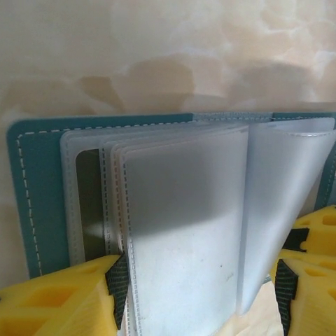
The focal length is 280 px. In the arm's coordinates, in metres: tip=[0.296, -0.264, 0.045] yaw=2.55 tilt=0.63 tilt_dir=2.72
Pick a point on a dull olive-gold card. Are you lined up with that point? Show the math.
Dull olive-gold card: at (90, 203)
Going straight down, the gripper lands at: (184, 252)
Gap right in the picture ≈ -0.029 m
Gap up in the picture ≈ 0.025 m
Picture right, in the arm's axes = (cos(yaw), sin(yaw)) = (cos(2.55), sin(2.55)) = (-0.830, 0.558)
Picture up, in the arm's axes = (-sin(yaw), cos(yaw)) = (-0.558, -0.830)
Move = gap right × picture right + gap up × picture up = -0.029 × (-0.830, 0.558) + 0.025 × (-0.558, -0.830) = (0.010, -0.037) m
New position = tip + move = (0.296, -0.264) + (0.010, -0.037) = (0.306, -0.301) m
Distance to move = √(0.010² + (-0.037)²) = 0.038 m
Lined up (within 0.02 m)? 0.038 ≥ 0.02, so no
